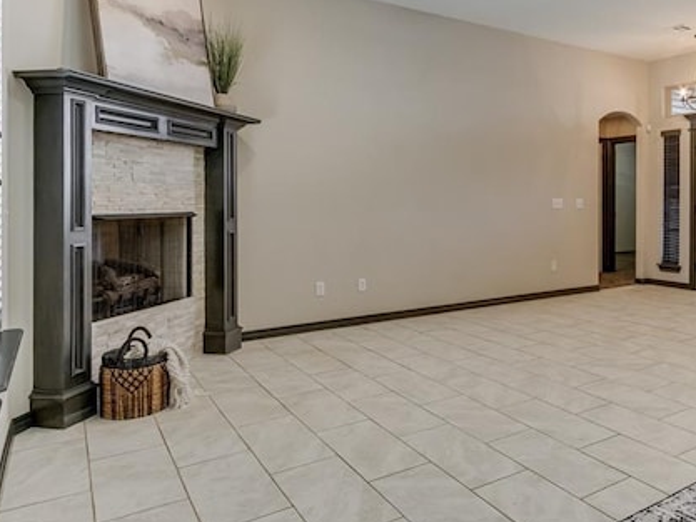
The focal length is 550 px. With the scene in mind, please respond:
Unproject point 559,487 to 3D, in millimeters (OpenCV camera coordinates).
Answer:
(894, 944, 2302)

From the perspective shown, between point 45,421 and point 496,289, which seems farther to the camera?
point 496,289

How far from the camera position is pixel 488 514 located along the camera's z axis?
2150mm

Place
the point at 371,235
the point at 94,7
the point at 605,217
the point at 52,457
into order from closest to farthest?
the point at 52,457 → the point at 94,7 → the point at 371,235 → the point at 605,217

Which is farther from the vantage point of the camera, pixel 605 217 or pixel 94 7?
pixel 605 217

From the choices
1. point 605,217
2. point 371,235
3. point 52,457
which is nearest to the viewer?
point 52,457

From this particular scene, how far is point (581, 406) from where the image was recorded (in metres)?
3.17

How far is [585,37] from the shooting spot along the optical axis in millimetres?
6127

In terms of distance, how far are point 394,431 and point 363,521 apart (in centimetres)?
79

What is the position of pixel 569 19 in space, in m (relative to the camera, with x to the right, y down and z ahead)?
(2.39, -2.60, 5.46)

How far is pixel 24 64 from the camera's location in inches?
120

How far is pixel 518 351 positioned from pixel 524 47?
3.80 metres

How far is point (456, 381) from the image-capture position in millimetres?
3684

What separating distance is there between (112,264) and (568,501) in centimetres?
307

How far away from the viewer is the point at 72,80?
3.02 meters

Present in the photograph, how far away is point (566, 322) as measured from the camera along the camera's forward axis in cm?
530

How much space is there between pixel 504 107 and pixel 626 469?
4.59 metres

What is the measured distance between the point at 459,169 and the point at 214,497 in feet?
14.2

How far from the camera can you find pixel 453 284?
232 inches

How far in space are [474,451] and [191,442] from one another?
1.40 metres

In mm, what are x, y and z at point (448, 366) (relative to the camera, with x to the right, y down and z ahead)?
(742, 756, 4011)

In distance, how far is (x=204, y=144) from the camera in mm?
4128

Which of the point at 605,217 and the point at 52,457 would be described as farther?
the point at 605,217
